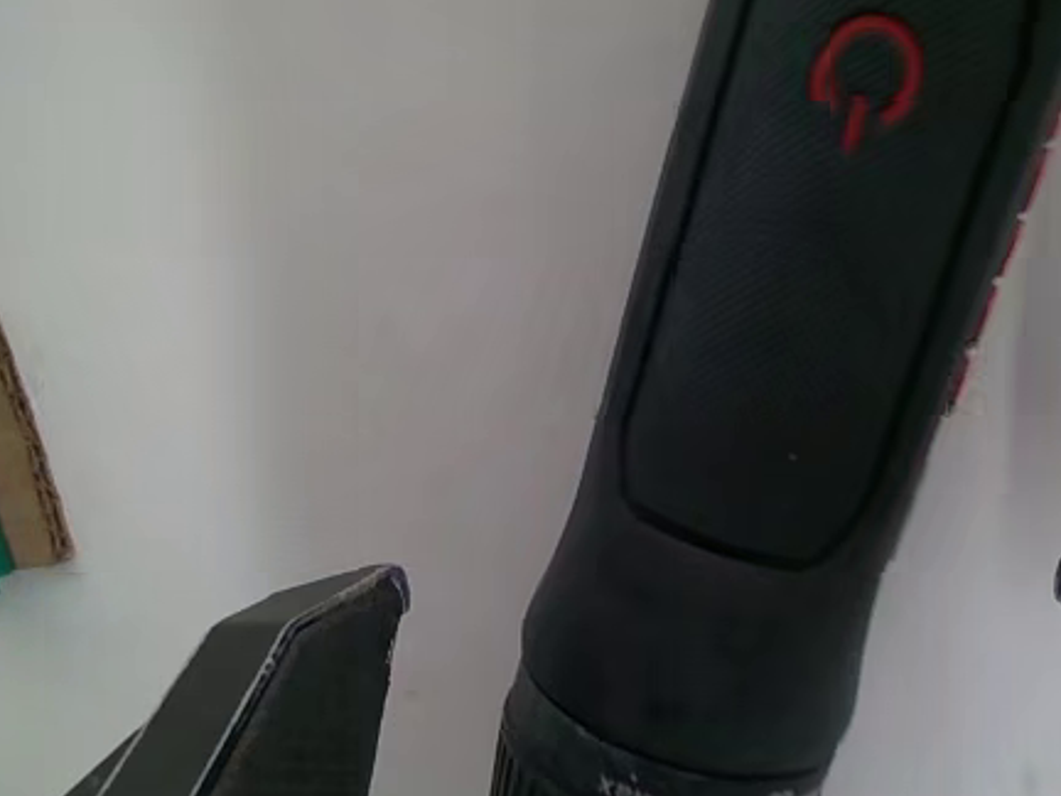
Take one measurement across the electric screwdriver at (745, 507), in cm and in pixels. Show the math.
Physical span ≈ 3.6 cm
Endpoints: (588, 458), (890, 553)
Span in pixels = √((890 - 588)² + (553 - 458)²) = 317 px
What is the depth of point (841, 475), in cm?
10.2
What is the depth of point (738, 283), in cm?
9.8
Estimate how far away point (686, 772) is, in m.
0.110
